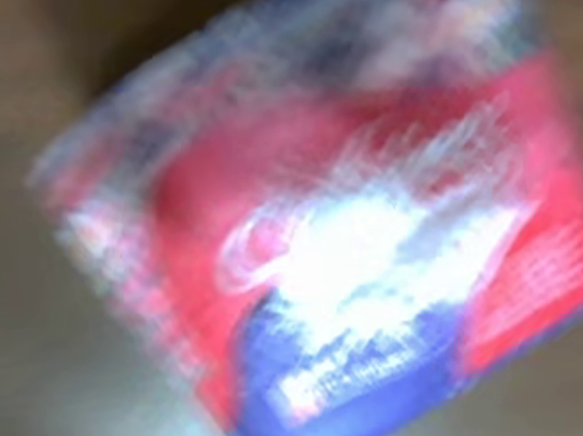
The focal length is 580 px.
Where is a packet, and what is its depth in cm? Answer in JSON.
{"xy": [318, 194], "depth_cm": 13.4}
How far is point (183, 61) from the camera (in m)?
0.130
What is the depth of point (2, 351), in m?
0.193
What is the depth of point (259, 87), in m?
0.129
